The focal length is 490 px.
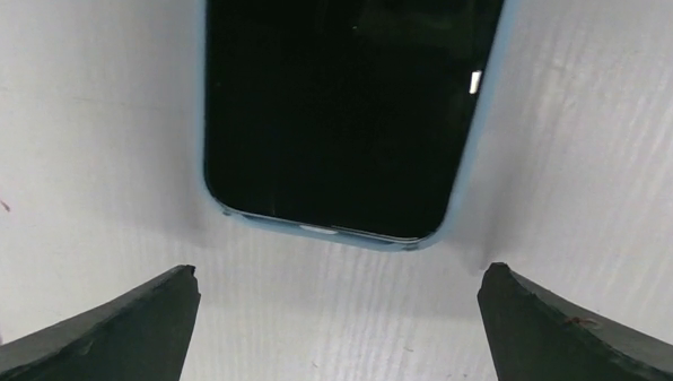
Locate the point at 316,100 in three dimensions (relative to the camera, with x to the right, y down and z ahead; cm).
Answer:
(-0.5, -2.3, 12.7)

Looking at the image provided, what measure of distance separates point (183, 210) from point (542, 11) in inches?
4.67

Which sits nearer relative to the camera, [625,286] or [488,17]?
[488,17]

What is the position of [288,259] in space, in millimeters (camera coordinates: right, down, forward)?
(-16, 23, 161)

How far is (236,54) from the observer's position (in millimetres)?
125

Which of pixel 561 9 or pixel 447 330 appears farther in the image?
pixel 447 330

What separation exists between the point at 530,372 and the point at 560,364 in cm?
1.7

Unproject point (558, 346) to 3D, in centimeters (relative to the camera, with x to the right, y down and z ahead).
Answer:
(4.4, 3.1, 9.4)

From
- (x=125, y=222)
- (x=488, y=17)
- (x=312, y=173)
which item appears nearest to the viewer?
(x=488, y=17)

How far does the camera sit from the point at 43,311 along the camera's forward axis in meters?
0.181

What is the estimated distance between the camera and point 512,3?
123mm

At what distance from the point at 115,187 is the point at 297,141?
0.066 metres

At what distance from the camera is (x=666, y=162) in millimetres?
135

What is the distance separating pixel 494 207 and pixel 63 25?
134 millimetres

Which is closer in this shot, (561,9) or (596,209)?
(561,9)

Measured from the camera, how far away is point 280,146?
13.4cm

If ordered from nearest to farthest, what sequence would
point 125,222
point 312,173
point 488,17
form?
point 488,17
point 312,173
point 125,222

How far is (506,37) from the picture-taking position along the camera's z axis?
127mm

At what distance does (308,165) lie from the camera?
13.5 cm

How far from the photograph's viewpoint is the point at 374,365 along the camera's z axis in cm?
17.6

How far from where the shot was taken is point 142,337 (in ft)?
0.350

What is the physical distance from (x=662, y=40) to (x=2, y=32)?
7.00 inches
